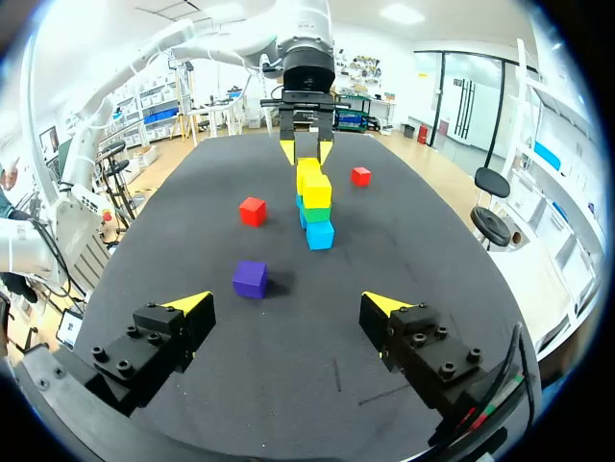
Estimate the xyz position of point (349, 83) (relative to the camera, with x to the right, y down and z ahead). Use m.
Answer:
(1.199, -3.051, 3.527)

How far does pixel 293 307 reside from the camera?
0.676ft

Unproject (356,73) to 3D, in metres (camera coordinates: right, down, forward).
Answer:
(1.378, -3.287, 3.399)

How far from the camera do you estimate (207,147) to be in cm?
61.5

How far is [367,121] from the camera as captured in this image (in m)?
3.704

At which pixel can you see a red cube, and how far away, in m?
(252, 211), 0.288 m

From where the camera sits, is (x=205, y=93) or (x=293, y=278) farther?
(x=205, y=93)

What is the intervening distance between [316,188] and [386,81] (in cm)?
501.7

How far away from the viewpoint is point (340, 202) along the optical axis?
0.359 metres

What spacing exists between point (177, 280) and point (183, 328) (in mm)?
192

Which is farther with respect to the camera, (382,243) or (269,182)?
(269,182)

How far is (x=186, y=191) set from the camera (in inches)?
15.43

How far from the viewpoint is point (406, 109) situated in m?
3.790

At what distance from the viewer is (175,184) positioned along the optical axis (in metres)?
0.417

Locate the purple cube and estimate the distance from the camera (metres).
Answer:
(251, 277), 0.200 metres

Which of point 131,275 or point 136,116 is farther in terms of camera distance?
point 136,116

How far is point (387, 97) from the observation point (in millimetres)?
3648

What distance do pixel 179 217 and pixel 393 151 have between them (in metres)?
3.379

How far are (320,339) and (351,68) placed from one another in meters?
4.861

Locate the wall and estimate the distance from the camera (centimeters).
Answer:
(316, 206), 24.2 centimeters
